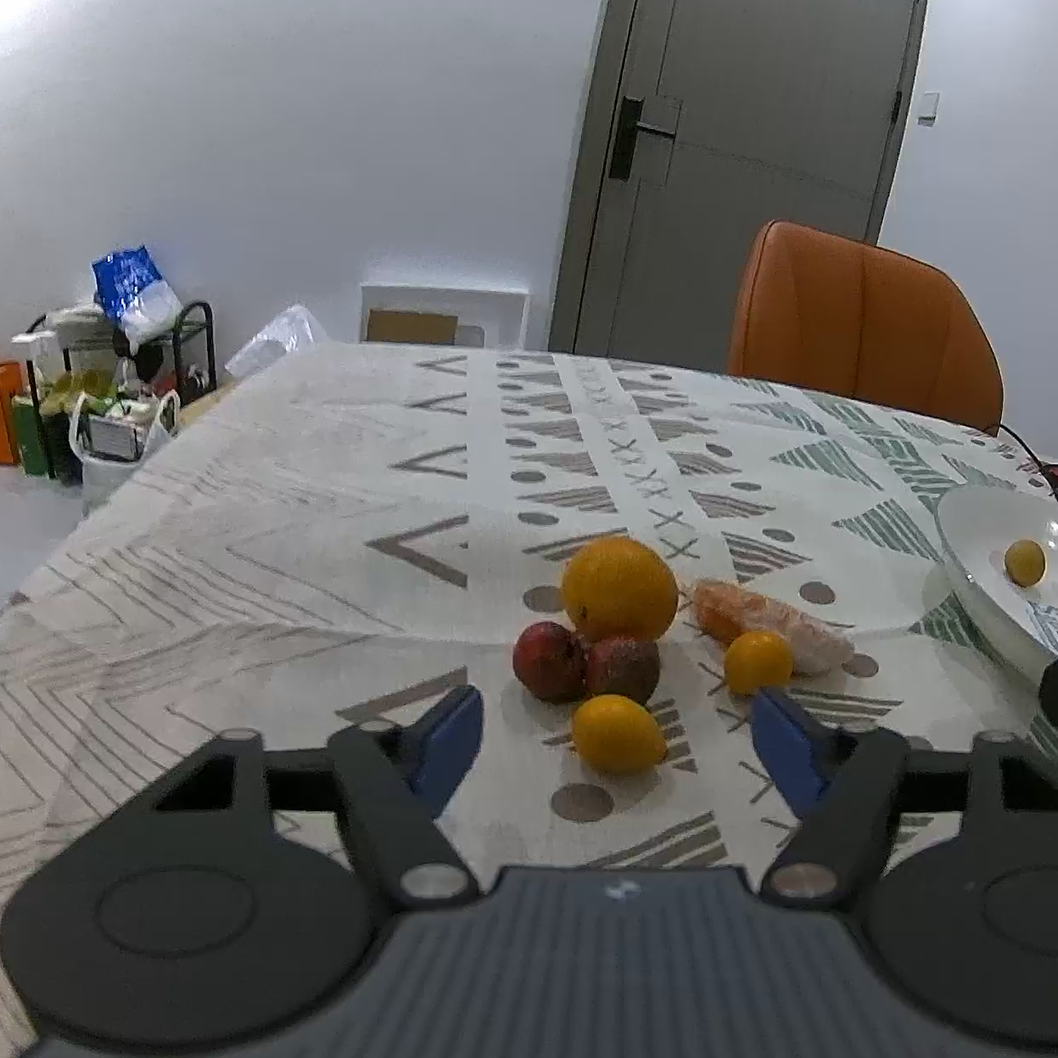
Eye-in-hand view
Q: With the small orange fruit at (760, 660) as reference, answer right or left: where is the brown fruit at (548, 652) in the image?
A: Left.
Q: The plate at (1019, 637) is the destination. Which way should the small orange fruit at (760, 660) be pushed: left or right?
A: Right.
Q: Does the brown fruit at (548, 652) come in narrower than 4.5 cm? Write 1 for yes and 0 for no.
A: 1
